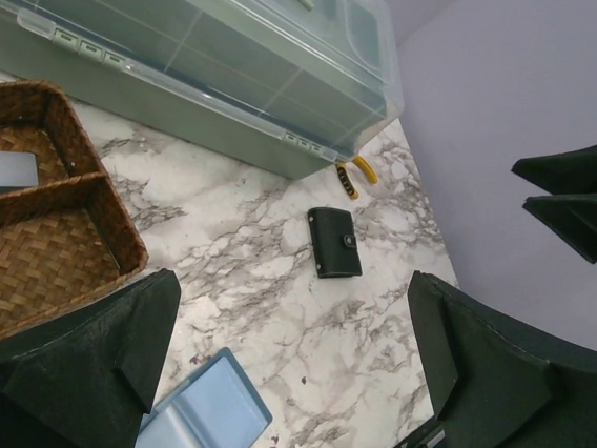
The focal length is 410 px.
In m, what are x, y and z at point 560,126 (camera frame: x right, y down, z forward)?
(0.458, -0.170, 0.701)

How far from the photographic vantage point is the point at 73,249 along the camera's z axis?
409mm

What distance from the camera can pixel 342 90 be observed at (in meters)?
0.450

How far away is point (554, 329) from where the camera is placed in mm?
735

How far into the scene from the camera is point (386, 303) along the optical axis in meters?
0.673

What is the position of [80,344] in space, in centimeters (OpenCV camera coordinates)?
(-4.7, 2.6, 8.9)

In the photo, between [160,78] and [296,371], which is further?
[296,371]

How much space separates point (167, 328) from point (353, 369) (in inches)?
19.27

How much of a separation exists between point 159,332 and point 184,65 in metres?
0.340

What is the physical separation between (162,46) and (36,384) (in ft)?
1.231

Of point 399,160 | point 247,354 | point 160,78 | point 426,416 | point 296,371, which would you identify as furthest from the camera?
point 399,160

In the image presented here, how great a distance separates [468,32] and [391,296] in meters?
0.547

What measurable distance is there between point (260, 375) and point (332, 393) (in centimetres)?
11.6

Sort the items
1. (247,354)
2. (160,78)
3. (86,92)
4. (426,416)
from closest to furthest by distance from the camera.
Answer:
1. (160,78)
2. (86,92)
3. (247,354)
4. (426,416)

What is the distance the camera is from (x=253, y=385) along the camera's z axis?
0.481 metres

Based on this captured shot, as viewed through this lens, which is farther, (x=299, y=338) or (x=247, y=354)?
(x=299, y=338)

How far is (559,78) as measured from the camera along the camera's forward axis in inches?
27.43

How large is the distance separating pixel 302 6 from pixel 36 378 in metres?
0.434

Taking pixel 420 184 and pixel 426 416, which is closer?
pixel 426 416

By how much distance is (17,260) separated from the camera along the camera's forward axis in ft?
1.239

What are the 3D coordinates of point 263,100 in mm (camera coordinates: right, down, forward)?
(-38, -135, 455)

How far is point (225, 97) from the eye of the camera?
0.446 meters

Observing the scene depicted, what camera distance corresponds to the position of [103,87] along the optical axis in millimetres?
432
